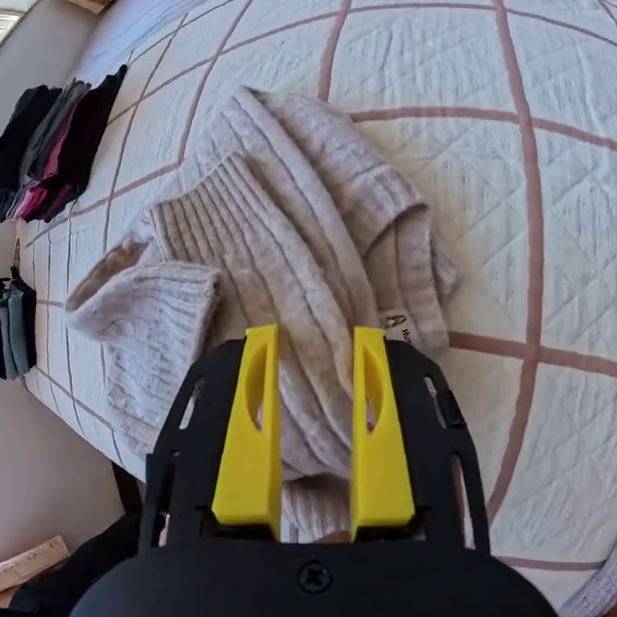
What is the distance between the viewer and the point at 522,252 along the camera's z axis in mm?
151

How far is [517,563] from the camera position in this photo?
0.125 metres

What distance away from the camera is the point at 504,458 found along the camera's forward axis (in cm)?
14.5

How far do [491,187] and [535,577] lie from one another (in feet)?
1.052

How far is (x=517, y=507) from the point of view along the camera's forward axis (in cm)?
13.5

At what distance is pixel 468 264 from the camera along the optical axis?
16.5 centimetres

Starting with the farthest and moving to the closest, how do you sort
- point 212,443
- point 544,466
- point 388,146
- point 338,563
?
point 388,146 > point 544,466 > point 212,443 > point 338,563

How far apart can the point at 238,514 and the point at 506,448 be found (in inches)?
7.25

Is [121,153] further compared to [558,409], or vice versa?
[121,153]

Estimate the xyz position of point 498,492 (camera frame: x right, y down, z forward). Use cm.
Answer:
(13.8, 12.5, 14.3)

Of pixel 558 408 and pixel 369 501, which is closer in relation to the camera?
pixel 369 501

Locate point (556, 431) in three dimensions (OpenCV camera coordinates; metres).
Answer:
(0.169, 0.074, 0.131)

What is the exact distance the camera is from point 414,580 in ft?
0.109

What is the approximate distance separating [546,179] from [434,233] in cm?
9.5

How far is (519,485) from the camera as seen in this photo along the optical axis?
0.450 feet

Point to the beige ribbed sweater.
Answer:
(291, 228)

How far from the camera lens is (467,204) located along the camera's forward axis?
0.167 meters

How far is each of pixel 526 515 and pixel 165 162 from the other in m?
0.505
